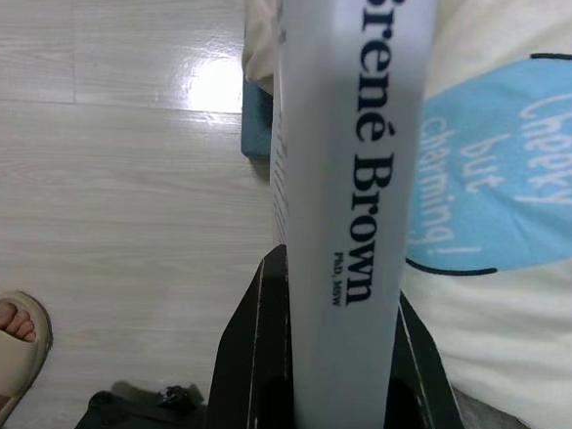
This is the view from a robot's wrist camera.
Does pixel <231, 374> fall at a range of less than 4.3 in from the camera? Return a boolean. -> True
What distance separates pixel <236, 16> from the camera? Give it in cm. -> 62.1 cm.
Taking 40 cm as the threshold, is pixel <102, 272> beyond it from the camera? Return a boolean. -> True
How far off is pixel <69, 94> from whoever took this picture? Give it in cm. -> 61.8 cm.
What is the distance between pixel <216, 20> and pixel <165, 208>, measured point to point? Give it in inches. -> 12.1 in.
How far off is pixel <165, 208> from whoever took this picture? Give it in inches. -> 25.0 in.
